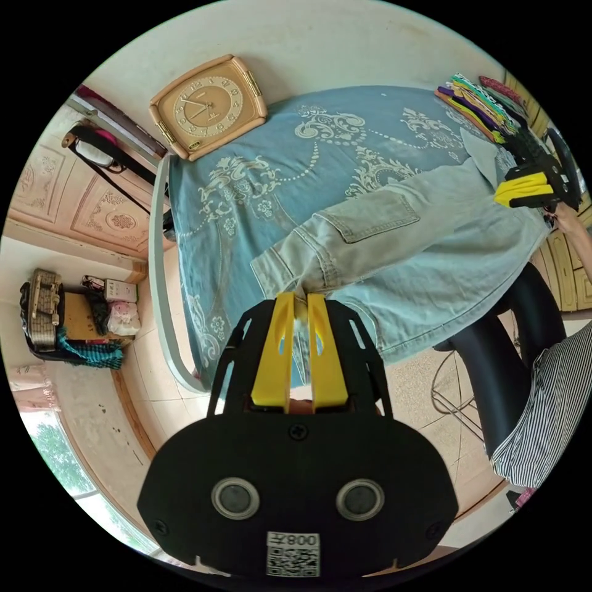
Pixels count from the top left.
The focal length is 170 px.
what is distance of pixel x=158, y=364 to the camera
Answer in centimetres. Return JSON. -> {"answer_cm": 137.4}
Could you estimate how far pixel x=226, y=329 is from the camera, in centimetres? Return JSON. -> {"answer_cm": 46.4}
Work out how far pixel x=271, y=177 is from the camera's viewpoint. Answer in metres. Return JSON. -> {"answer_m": 0.495}
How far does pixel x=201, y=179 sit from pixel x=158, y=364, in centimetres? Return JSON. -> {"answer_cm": 176.9}
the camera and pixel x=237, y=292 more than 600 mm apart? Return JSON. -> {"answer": false}
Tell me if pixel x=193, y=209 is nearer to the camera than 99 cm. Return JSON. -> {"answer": true}
